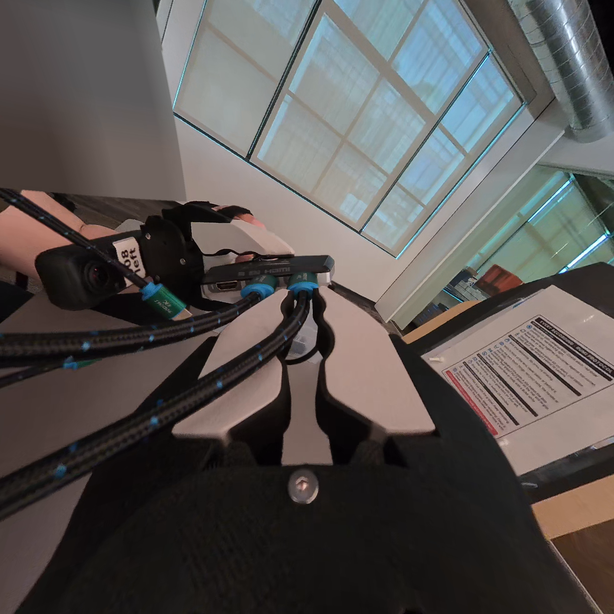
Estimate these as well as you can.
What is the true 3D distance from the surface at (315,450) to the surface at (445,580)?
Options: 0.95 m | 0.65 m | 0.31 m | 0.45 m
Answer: 0.45 m
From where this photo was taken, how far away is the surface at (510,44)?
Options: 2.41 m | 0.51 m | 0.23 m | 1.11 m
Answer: 2.41 m
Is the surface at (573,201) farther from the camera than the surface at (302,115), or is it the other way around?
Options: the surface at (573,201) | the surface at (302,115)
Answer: the surface at (573,201)
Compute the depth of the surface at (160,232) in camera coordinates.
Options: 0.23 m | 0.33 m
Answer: 0.23 m
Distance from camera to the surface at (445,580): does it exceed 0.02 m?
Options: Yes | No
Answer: Yes
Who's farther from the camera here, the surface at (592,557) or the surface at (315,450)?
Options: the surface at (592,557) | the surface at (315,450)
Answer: the surface at (592,557)
